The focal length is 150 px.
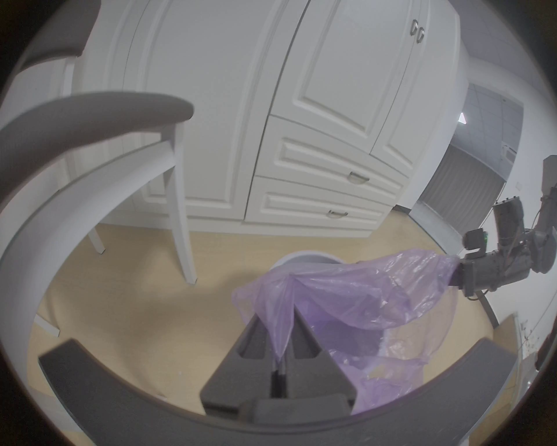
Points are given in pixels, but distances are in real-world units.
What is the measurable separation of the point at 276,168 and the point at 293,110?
6.94 inches

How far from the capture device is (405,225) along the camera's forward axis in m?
1.417

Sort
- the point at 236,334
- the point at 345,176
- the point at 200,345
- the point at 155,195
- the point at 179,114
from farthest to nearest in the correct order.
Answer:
the point at 345,176 > the point at 155,195 > the point at 236,334 > the point at 200,345 > the point at 179,114

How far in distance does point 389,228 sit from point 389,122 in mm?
1040

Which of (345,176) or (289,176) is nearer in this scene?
(289,176)

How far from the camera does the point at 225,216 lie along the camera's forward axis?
522 mm

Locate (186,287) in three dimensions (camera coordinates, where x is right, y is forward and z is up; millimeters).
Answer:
(-264, 374, -186)

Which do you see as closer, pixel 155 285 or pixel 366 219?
pixel 155 285

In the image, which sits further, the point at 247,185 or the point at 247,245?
the point at 247,245

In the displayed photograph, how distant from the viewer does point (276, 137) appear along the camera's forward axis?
15.18 inches

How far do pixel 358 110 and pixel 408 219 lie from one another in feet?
6.759

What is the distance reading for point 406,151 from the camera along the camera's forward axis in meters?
0.503

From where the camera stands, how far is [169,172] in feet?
0.636

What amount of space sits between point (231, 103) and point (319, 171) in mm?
342

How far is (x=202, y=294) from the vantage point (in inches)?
14.88

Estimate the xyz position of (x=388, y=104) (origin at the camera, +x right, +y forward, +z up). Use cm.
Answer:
(38.9, 35.9, 41.8)

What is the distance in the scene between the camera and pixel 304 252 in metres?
0.284

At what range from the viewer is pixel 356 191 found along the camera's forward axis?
23.08 inches

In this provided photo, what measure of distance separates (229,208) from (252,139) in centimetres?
24.3

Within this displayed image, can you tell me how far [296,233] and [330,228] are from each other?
183 millimetres

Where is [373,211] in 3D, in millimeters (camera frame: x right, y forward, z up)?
(509, 711, 66)

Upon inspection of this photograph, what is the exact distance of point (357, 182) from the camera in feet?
1.826

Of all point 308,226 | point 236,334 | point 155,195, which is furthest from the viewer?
point 308,226
